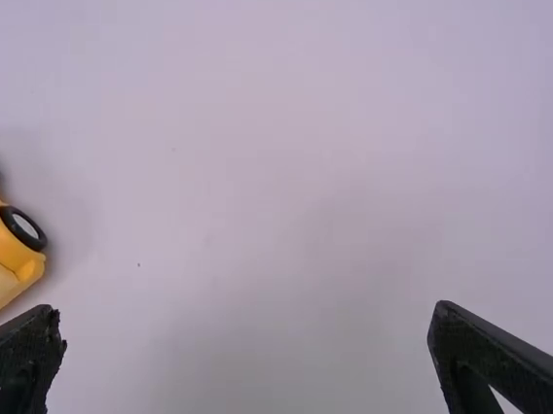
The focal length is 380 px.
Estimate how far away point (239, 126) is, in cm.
21.1
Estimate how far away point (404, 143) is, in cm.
20.7
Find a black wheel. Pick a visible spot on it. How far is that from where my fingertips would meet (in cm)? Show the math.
Where the fingertips would meet: pixel (245, 325), depth ≈ 9.5 cm
Black wheel: pixel (18, 222), depth ≈ 17.7 cm
Forward = object depth - fingertip depth = 17.7 - 9.5 = 8.2 cm
Right of the fingertips ≈ -10.5 cm
Down from the fingertips ≈ -1.8 cm
Straight-line distance = √(forward² + right² + down²) = √(8.2² + (-10.5)² + (-1.8)²) = 13.4 cm
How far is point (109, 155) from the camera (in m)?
0.21
